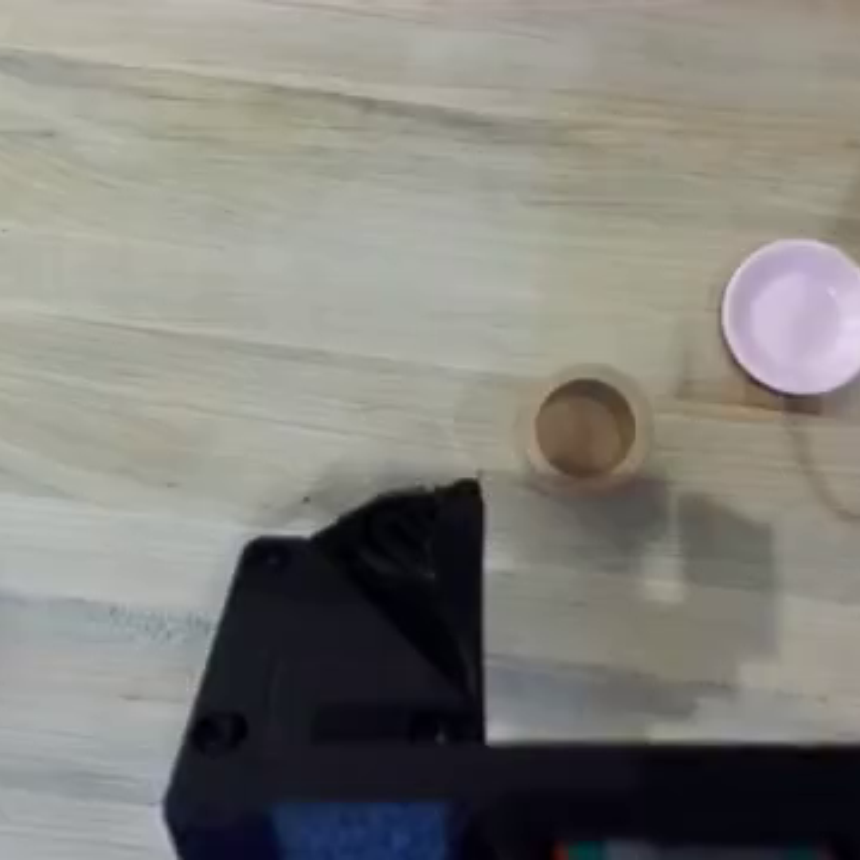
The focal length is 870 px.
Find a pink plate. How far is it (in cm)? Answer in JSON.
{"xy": [803, 302], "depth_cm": 44.1}
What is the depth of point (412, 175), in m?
0.45
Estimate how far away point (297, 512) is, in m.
0.43
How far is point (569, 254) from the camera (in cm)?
44.9
